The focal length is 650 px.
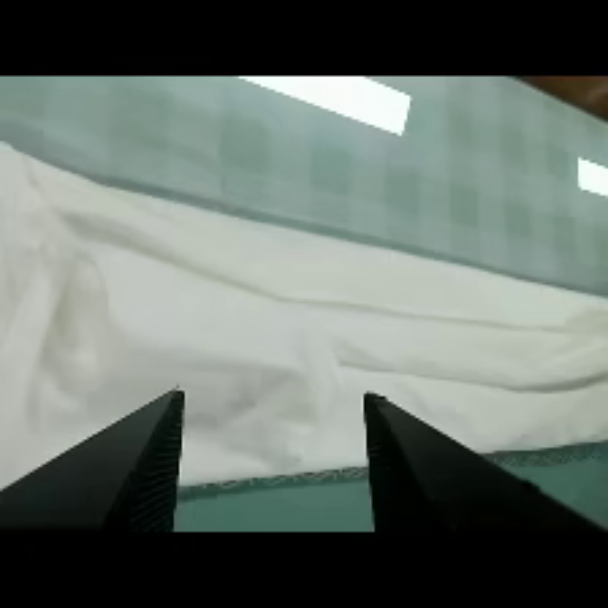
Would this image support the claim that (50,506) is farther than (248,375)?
No

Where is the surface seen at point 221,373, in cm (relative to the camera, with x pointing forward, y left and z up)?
(41.5, 3.9, -3.7)

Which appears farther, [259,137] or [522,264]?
[522,264]

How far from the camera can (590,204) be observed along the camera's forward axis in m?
0.696

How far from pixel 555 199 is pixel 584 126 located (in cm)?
11.7

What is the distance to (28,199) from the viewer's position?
35.7cm

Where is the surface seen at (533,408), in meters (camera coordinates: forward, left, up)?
(0.593, -0.227, -0.086)

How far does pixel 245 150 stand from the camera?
45.1 centimetres

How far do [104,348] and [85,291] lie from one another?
0.113 ft

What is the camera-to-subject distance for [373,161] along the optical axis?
520mm

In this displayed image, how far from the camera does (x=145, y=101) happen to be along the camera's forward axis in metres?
0.411

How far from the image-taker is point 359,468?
46.7cm

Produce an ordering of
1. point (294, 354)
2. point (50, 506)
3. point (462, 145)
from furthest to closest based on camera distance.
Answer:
point (462, 145)
point (294, 354)
point (50, 506)

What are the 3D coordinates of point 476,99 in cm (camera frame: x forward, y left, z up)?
(60.8, -18.0, 20.1)

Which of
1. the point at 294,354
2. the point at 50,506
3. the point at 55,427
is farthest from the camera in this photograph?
the point at 294,354

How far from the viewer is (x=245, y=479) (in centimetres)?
41.4

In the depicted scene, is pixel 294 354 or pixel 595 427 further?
pixel 595 427

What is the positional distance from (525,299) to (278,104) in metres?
0.301

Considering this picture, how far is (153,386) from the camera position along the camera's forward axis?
0.387 metres

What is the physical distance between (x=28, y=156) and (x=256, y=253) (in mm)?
156

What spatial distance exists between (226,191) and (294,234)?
5.9cm

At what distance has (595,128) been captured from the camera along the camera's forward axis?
723mm

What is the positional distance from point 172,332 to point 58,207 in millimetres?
98
